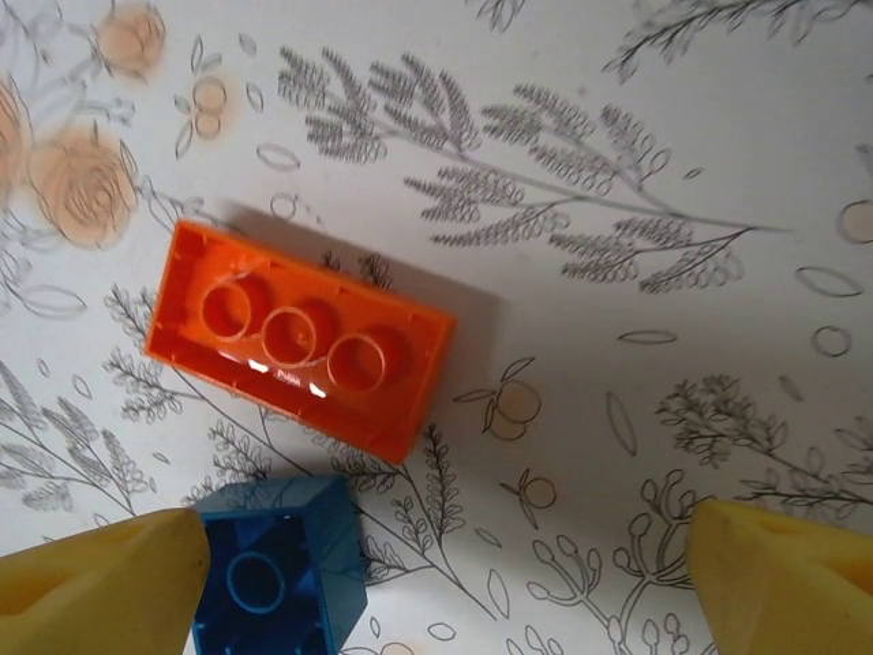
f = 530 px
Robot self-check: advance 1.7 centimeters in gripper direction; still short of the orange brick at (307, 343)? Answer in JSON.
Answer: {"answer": true}
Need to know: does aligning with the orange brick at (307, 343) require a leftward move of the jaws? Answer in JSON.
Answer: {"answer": true}
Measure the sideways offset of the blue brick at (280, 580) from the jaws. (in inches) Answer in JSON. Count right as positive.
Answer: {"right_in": -1.3}
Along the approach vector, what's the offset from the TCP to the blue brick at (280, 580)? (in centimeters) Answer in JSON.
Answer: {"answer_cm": 0.5}
